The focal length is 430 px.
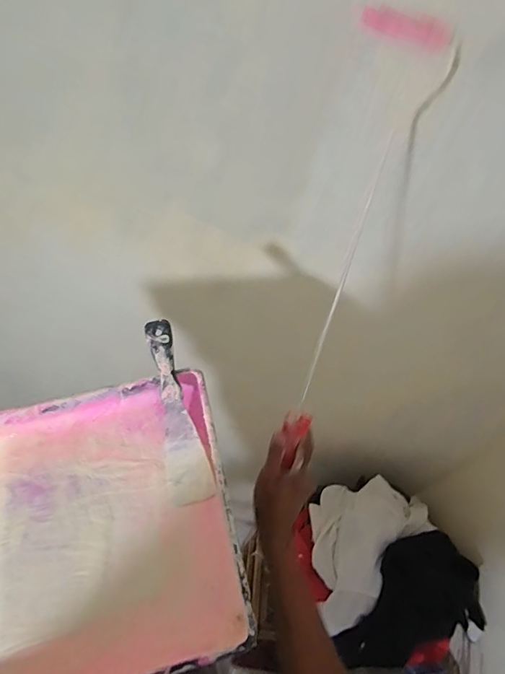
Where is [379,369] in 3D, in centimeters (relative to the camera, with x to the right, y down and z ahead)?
(33.4, 8.5, 112.9)

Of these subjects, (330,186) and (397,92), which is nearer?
(397,92)

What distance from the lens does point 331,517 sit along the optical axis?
44.04 inches

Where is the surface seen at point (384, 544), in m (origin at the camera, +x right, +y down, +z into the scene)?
(0.316, 0.495, 1.021)

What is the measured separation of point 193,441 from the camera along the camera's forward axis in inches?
18.38

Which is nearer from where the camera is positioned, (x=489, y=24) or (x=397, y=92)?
(x=489, y=24)

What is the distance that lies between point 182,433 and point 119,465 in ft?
0.272

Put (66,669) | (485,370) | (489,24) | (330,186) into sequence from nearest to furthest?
(66,669)
(489,24)
(330,186)
(485,370)

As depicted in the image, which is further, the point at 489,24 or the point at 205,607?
the point at 489,24

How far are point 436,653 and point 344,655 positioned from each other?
0.711 feet

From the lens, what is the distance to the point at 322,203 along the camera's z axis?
0.657 m

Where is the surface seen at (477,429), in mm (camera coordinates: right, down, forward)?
(537, 219, 1019)

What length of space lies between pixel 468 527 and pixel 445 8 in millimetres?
1132

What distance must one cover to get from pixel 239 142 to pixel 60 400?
1.394 ft

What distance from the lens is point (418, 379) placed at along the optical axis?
1.084 metres

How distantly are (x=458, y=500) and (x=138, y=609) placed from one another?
0.991 meters

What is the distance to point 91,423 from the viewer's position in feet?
1.672

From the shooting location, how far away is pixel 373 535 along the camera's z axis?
103.2 centimetres

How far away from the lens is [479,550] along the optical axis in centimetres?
108.3

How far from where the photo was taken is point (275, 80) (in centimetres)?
54.4

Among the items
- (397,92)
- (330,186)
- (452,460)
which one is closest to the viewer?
(397,92)

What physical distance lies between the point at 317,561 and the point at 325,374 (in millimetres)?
481

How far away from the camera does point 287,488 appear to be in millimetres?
521
